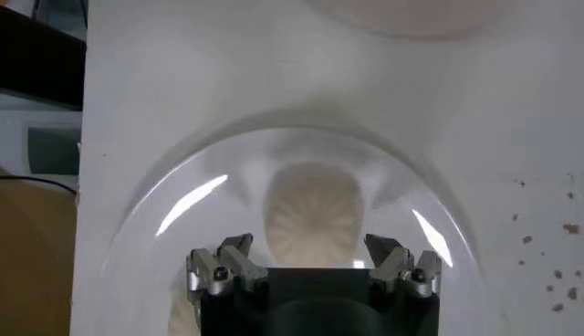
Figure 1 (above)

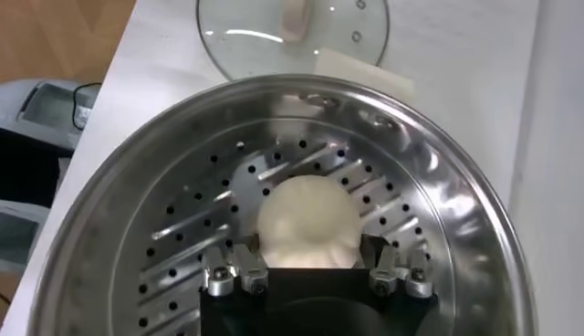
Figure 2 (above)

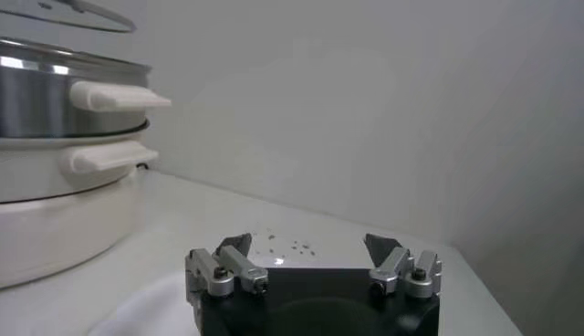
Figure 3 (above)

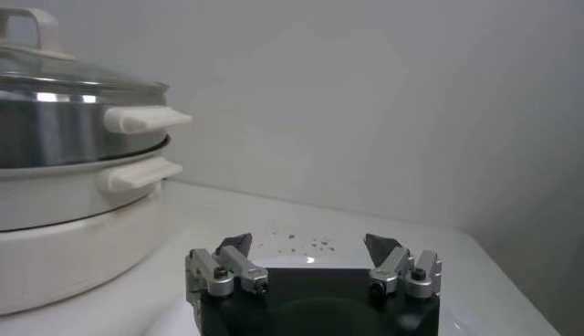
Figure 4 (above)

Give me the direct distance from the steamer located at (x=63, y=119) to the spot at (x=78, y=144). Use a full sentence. The actual distance between the steamer located at (x=63, y=119) and the spot at (x=78, y=144) is close to 0.024 m.
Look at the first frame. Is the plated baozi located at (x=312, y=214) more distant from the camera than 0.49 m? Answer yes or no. no
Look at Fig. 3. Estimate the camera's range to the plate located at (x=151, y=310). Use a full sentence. The plate located at (x=151, y=310) has a depth from the camera of 0.266 m.
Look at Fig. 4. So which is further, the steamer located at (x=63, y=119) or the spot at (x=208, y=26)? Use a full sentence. Checking the steamer located at (x=63, y=119) against the spot at (x=208, y=26), the farther from the camera turns out to be the spot at (x=208, y=26).
